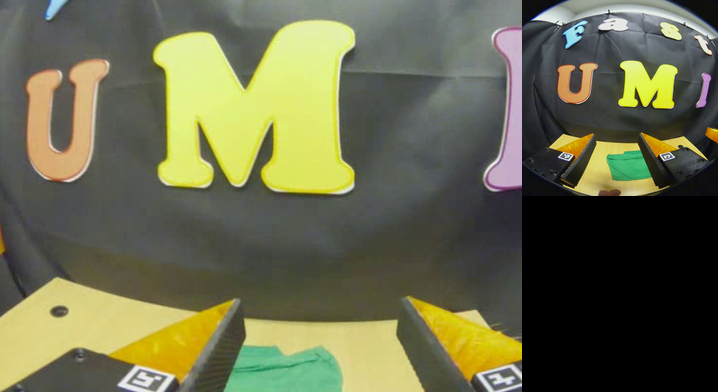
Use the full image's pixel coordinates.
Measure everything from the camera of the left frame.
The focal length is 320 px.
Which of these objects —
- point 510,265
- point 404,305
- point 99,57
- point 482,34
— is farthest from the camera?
point 99,57

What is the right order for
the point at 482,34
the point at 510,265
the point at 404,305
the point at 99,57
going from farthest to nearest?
1. the point at 99,57
2. the point at 510,265
3. the point at 482,34
4. the point at 404,305

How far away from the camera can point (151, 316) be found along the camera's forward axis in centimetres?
66.8

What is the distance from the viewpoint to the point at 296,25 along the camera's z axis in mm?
450

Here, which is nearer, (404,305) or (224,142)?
(404,305)

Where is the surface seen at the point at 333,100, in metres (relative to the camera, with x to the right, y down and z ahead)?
(0.109, -0.168, 0.453)

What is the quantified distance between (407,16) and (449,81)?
156 millimetres

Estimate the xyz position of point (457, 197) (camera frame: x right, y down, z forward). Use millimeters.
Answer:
(319, 10, 437)

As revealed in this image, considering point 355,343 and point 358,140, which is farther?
point 355,343

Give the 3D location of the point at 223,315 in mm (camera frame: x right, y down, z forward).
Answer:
(-19, 63, 137)

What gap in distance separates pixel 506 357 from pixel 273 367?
21.27 inches

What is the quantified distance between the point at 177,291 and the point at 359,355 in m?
0.410

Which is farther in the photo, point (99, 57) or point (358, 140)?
point (99, 57)

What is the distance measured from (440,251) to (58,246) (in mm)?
882

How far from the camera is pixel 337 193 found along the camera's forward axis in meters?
0.487

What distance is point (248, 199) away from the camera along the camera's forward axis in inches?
20.99

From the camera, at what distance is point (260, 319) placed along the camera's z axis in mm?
663

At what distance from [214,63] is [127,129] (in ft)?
0.738

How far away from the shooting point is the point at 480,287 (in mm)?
514

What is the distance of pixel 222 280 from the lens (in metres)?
0.603

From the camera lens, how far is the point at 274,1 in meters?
0.455

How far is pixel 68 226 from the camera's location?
0.644 m

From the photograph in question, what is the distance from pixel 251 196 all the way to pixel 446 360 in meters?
0.464
